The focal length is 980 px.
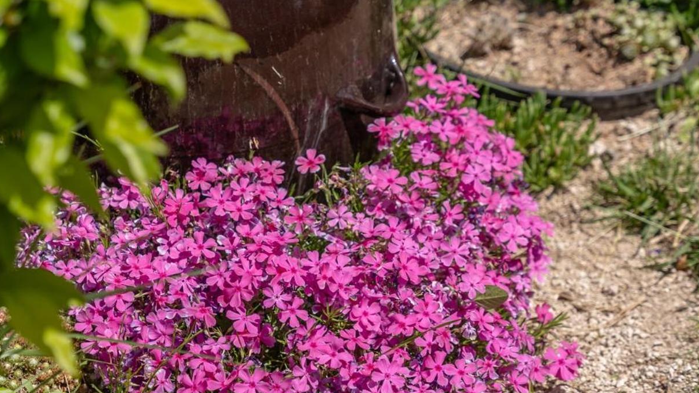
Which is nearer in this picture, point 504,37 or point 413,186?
point 413,186

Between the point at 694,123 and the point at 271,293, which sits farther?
the point at 694,123

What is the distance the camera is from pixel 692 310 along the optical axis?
362 centimetres

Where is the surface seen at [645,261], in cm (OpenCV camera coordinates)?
(114, 25, 386)

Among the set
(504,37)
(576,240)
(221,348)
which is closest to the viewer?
(221,348)

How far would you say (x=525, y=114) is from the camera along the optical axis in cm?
410

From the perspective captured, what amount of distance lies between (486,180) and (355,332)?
79 centimetres

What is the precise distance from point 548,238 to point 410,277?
4.55 feet

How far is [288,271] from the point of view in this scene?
265cm

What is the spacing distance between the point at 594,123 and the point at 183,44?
295cm

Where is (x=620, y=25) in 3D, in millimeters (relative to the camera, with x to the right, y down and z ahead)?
(1269, -800, 4756)

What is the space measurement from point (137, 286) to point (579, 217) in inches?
86.8

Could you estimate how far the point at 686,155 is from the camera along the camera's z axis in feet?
13.9

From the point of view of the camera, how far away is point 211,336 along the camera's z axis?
8.79 ft

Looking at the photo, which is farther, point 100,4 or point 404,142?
point 404,142

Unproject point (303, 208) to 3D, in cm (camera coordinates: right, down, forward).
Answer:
(-14, 4, 290)

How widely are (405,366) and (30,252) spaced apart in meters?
1.05

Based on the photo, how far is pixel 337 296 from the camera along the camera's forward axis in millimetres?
2690

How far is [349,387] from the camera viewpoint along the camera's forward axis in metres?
2.59

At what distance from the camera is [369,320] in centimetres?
266

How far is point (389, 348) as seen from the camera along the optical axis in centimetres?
270

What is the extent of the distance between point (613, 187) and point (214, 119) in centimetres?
189

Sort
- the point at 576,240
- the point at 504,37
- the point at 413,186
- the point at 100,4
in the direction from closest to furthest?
the point at 100,4 < the point at 413,186 < the point at 576,240 < the point at 504,37
